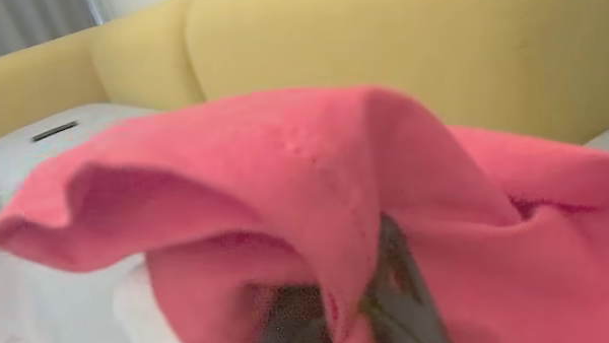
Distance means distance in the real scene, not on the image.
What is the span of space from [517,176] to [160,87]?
1.792 m

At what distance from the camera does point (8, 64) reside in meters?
2.432

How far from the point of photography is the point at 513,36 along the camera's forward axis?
0.623 meters

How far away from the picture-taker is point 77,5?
3344 millimetres

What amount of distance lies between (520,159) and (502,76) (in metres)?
0.587

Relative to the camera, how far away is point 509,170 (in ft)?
0.389

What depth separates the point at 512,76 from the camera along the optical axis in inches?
25.38

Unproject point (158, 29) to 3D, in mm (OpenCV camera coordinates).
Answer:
(-451, -443, 1613)

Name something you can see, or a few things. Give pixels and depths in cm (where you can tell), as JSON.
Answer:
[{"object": "yellow backrest", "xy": [410, 2], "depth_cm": 72.3}, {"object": "garment", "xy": [561, 307]}]

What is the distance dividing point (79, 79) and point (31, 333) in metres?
1.532

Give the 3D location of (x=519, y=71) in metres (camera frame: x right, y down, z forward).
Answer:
(0.284, -0.133, 0.637)

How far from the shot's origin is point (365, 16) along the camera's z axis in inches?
32.04

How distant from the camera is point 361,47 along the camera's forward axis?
2.802 feet

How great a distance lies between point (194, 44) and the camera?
4.804ft

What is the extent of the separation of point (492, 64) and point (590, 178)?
586 mm
